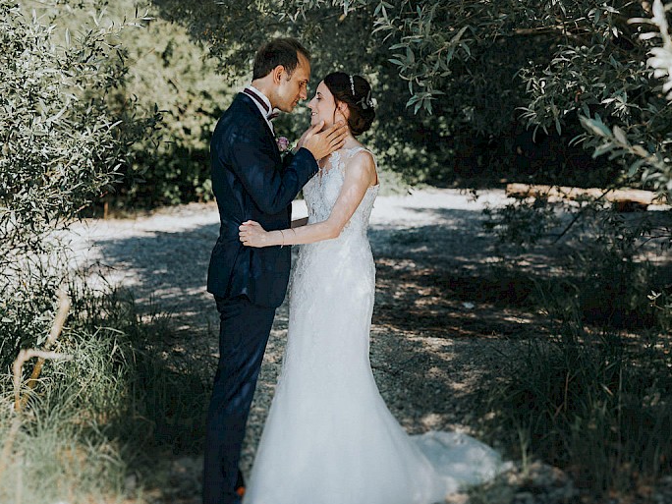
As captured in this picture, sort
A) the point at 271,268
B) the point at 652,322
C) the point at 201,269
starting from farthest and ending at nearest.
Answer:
the point at 201,269 > the point at 652,322 > the point at 271,268

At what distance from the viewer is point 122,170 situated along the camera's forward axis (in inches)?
280

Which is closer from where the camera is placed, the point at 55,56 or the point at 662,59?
the point at 662,59

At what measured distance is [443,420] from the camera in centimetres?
545

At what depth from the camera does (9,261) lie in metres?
5.73

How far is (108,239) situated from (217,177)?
9.63 meters

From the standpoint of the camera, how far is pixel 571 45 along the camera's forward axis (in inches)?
219

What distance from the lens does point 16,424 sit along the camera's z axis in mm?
4042

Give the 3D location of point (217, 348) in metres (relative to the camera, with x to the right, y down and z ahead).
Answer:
(-0.89, 0.72, 6.96)

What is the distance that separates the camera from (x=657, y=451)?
4409 millimetres

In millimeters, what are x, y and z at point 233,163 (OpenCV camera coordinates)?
(-450, -388, 4035)

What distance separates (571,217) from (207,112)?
6.43 metres

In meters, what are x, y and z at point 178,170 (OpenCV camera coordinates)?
(-2.83, -1.46, 16.51)

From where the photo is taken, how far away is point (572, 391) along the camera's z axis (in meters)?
5.15

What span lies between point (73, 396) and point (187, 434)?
2.14 ft

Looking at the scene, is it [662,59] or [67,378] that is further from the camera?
[67,378]

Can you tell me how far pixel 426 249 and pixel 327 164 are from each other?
25.5 feet

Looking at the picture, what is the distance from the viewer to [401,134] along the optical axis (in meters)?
8.78

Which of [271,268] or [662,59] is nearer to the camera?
[662,59]

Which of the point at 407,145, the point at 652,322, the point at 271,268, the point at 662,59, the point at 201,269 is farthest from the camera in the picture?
the point at 201,269

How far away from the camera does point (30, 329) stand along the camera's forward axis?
18.7 ft

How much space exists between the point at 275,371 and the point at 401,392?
105cm

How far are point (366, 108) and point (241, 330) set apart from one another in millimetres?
1255
